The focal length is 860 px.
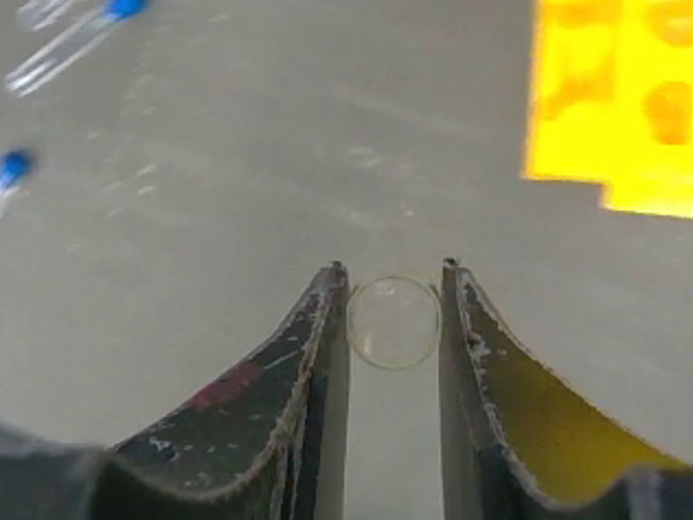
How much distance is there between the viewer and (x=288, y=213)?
1.404 ft

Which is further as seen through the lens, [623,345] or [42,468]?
[623,345]

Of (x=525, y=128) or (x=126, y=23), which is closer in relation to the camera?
(x=525, y=128)

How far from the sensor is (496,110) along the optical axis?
384 millimetres

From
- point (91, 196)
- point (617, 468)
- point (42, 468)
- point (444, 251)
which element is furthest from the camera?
point (91, 196)

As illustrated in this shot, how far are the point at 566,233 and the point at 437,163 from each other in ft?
0.222

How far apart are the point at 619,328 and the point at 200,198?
0.214 m

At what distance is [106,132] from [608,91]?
0.834 feet

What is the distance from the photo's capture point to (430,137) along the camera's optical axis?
397mm

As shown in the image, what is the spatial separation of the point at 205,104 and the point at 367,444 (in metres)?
0.188

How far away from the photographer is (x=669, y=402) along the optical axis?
39.0 cm

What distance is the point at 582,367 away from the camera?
0.399 m

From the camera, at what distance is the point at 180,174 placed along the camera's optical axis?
0.441 m

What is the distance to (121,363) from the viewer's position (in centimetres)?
47.8

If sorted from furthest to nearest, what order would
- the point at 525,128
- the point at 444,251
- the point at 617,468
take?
the point at 444,251 > the point at 525,128 > the point at 617,468

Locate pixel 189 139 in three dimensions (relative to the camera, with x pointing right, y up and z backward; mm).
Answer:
(-78, 61, -435)

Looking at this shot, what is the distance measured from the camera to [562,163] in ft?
1.213

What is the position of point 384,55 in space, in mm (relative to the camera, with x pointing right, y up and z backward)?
(18, 95, -394)

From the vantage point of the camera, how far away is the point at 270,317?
44.4 centimetres

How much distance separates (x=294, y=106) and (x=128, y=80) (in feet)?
0.297

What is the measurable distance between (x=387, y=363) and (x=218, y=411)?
344 millimetres

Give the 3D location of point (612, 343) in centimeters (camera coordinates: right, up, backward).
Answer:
(12.3, -3.8, -39.2)

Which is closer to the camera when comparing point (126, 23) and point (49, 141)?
point (126, 23)
